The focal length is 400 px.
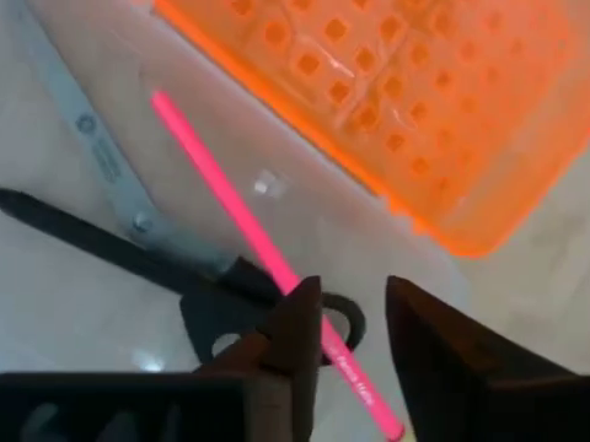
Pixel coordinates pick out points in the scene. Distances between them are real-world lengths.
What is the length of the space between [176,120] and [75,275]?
0.233ft

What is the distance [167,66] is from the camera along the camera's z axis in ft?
0.492

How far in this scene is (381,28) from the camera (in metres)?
0.165

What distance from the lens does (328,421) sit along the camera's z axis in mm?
197

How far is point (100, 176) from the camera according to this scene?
0.151m

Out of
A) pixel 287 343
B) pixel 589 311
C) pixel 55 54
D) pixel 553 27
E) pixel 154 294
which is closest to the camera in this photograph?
pixel 287 343

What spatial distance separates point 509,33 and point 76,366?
240 mm

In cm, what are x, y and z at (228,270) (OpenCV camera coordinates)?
(-2.7, 2.0, 16.1)

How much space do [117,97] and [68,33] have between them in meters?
0.025

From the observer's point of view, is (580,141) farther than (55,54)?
Yes

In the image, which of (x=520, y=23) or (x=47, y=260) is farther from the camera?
(x=520, y=23)

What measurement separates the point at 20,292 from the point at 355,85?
0.507 ft

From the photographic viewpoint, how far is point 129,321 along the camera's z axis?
6.44 inches

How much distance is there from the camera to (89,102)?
0.146 meters

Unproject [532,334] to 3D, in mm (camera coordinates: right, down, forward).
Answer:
(136, 65, 218)

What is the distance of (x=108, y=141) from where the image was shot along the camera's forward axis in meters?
0.150

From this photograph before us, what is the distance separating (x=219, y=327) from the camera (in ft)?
0.531

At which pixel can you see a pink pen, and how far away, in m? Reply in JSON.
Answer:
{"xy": [237, 209], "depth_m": 0.162}
